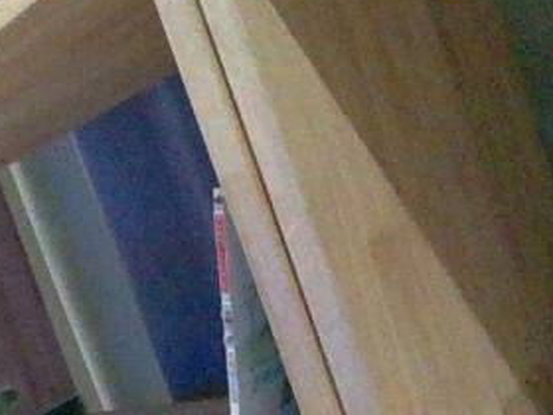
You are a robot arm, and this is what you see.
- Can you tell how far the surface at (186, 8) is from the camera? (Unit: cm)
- roughly 33.5 cm
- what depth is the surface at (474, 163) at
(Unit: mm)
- roughly 476 mm
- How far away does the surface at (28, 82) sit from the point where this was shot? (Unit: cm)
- roughly 52.4 cm
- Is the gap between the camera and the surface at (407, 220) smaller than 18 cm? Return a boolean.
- false
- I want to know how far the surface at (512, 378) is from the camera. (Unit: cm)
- roughly 44.7 cm
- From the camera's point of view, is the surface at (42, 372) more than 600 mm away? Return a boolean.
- true
